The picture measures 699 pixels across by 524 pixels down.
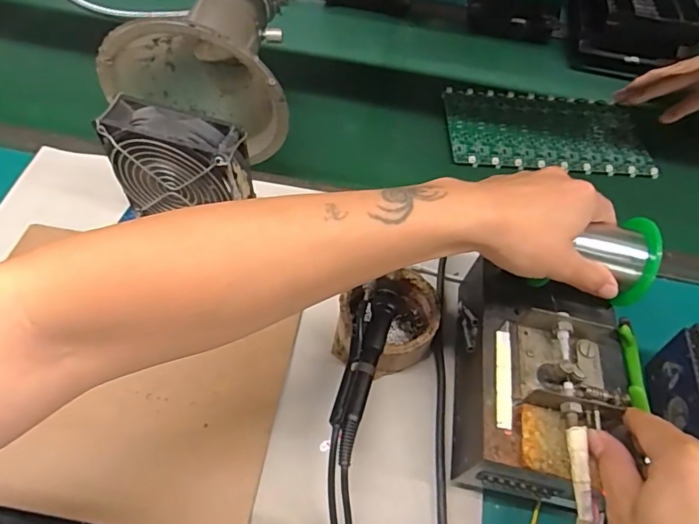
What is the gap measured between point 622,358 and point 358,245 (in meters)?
0.244

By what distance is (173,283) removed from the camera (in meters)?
0.233

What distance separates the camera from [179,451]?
0.371 meters

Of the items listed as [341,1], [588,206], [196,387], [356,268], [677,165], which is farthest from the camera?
[341,1]

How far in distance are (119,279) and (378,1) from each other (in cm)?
69.1

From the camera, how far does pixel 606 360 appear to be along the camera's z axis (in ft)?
1.204

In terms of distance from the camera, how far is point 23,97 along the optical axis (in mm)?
599

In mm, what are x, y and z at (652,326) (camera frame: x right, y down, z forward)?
(294, 62, 468)

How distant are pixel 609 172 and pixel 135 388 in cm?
55.9

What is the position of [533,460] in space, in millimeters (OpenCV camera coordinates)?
(116, 126, 306)

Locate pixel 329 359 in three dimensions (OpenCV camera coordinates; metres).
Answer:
(-0.018, 0.085, 0.421)

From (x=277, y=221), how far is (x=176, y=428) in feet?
0.721

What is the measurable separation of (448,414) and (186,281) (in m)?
0.251

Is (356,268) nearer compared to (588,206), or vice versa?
(356,268)

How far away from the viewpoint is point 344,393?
349mm

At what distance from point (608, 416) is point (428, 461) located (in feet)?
0.437

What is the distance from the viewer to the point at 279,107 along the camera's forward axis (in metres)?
0.457

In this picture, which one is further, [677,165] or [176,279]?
[677,165]

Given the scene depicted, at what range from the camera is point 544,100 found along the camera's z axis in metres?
0.640

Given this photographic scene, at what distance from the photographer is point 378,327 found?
383mm

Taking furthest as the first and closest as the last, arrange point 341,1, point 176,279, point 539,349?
point 341,1 → point 539,349 → point 176,279

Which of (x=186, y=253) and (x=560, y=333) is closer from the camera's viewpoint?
(x=186, y=253)

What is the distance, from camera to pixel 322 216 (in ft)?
0.868
